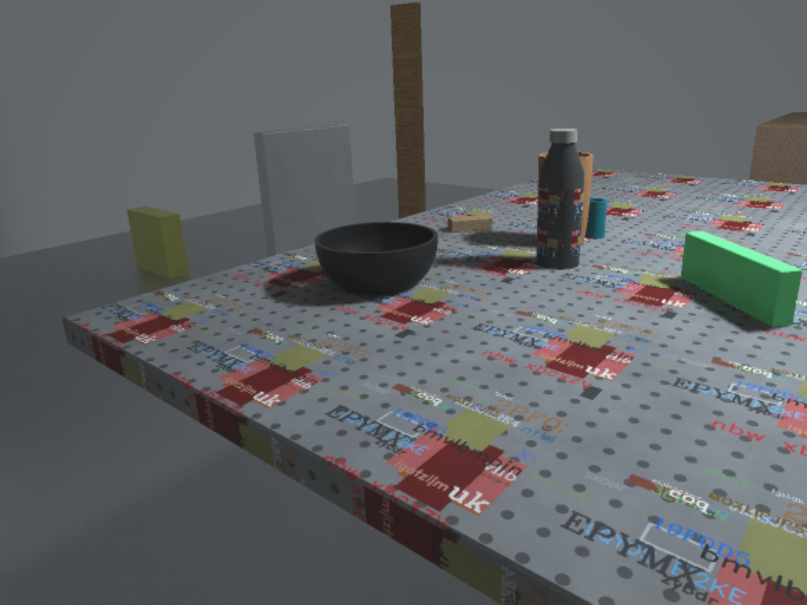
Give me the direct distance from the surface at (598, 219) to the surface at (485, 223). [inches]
6.3 in
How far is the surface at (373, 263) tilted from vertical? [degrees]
6 degrees
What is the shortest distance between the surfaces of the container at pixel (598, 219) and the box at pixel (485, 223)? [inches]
5.1 in
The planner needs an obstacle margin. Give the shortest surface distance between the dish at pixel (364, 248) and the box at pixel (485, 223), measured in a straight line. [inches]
6.4 in
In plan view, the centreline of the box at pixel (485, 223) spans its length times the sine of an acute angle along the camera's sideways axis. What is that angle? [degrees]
82 degrees
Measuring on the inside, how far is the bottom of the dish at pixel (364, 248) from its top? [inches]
1.9 in
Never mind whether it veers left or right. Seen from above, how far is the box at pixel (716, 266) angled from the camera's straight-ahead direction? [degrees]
7 degrees
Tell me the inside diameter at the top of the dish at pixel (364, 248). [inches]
4.9 in
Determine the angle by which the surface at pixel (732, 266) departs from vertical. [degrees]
0 degrees
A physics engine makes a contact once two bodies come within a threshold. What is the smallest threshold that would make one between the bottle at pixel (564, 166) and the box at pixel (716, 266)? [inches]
4.4 in
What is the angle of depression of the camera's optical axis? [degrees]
21 degrees
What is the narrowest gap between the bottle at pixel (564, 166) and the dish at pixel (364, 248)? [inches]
4.9 in
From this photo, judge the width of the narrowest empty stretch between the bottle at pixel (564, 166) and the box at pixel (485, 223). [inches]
6.0 in
